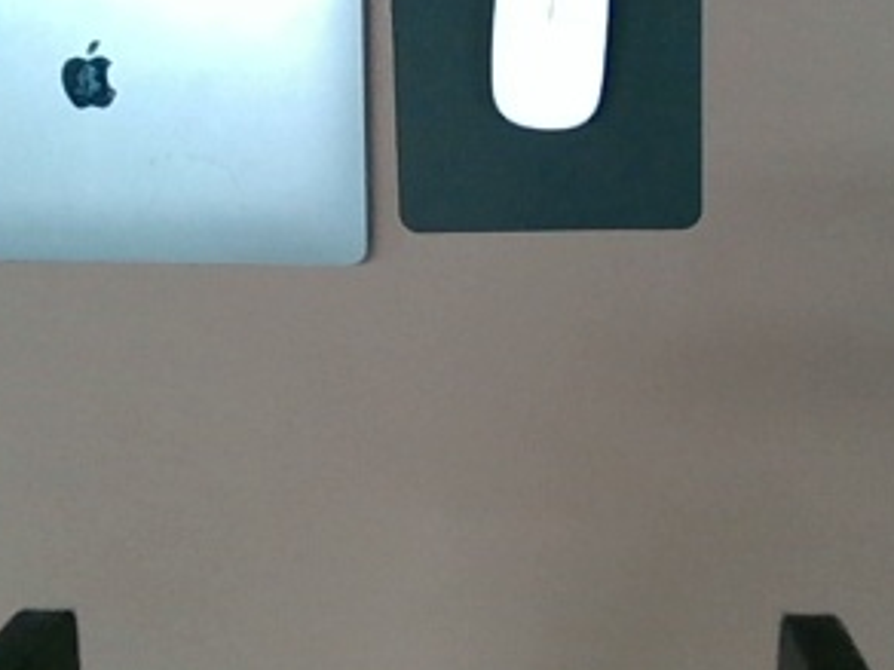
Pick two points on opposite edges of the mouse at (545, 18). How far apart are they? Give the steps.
Physical size ≈ 5.9 cm
Endpoints: (495, 15), (608, 23)
Apparent size = √((608 − 495)² + (23 − 15)²) = 113 px
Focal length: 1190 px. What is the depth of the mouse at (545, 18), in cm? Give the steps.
Distance = focal length × physical size / apparent size = 1190 × 5.9 / 113 = 62.1 cm
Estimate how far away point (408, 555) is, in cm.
68.9
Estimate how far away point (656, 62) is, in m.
0.631
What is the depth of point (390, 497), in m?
0.683
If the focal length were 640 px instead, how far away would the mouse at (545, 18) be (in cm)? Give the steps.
Distance = focal length × physical size / apparent size = 640 × 5.9 / 113 = 33.4 cm
